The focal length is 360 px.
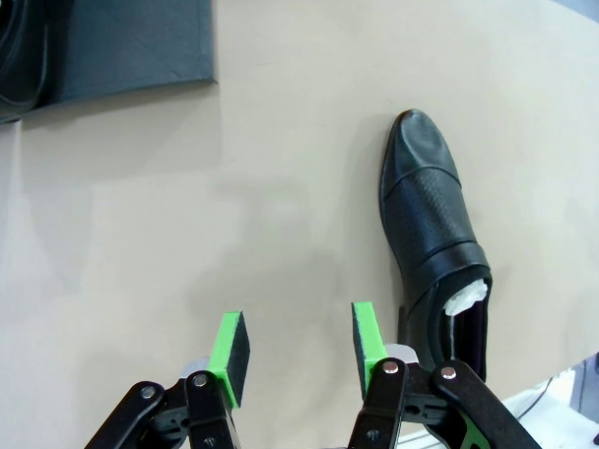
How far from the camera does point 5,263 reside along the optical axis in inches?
11.23

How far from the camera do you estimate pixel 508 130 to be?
38.0cm

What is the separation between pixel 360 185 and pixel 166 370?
0.267 meters

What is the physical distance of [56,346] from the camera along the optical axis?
0.296 meters

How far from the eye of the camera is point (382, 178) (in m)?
0.340

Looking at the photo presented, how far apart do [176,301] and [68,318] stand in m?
0.121

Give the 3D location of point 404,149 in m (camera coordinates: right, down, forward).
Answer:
(0.098, -0.070, 0.318)

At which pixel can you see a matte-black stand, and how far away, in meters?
[136,35], 0.242 meters

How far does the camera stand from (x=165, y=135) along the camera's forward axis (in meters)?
0.315

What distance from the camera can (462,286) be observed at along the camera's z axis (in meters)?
0.269

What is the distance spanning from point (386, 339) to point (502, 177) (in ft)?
0.767

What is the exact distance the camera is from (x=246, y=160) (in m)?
0.329

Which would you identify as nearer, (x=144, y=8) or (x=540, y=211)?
(x=144, y=8)

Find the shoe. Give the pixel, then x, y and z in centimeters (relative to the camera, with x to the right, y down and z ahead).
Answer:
(432, 229), at (11.4, 0.4, 29.4)

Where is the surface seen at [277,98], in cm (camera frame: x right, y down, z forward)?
(-2.1, -12.2, 33.3)

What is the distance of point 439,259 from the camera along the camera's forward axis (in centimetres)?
28.1

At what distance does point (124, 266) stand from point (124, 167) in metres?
0.094

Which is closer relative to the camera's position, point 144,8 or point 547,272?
point 144,8
